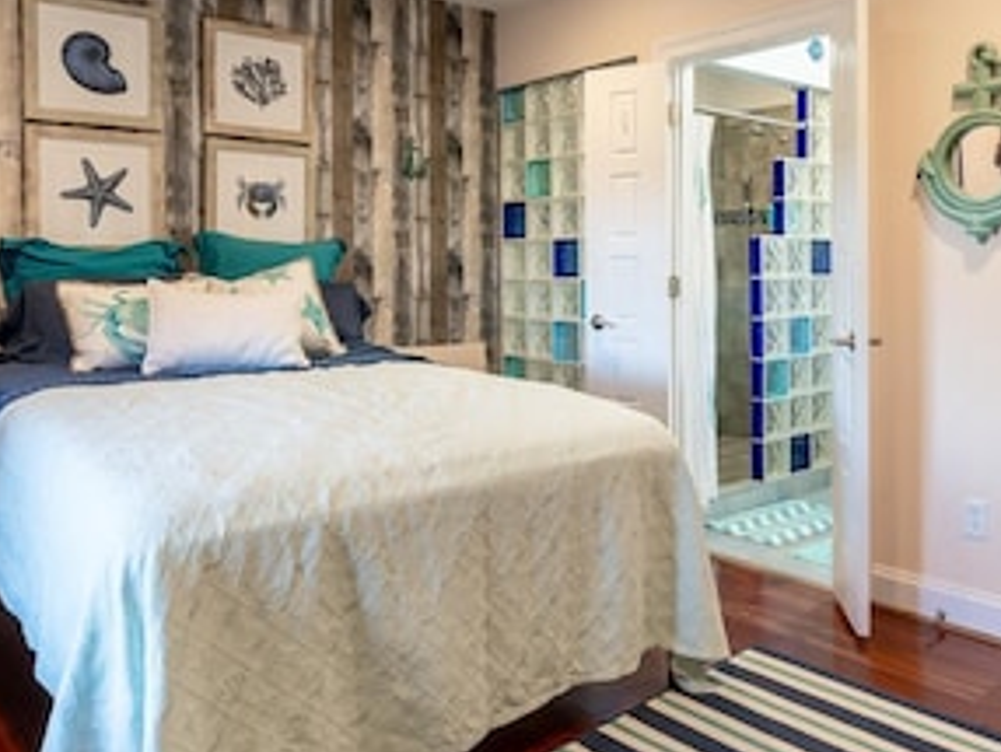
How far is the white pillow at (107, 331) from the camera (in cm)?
297.7
